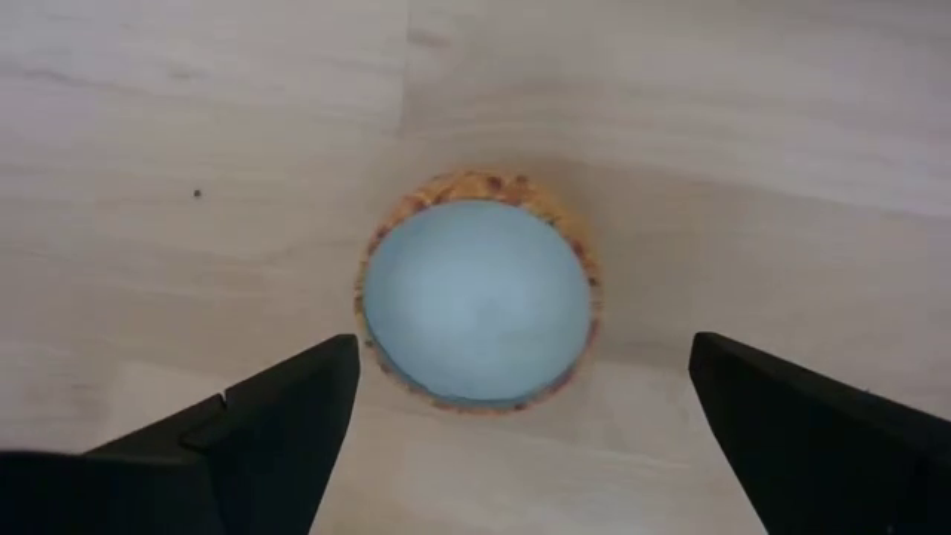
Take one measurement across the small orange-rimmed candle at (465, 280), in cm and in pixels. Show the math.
True size ≈ 5.8 cm
Edges: (386, 219), (575, 366)
Size in pixels = sqrt((575 - 386)^2 + (366 - 219)^2) = 239 px
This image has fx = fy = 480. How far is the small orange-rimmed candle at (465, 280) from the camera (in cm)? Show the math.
Depth = focal length * true size / size in pixels = 480 * 5.8 / 239 = 11.6 cm
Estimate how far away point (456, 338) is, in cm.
11.9
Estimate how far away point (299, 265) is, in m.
0.16
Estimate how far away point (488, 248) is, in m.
0.11
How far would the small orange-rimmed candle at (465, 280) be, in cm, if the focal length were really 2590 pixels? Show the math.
Depth = focal length * true size / size in pixels = 2590 * 5.8 / 239 = 62.9 cm
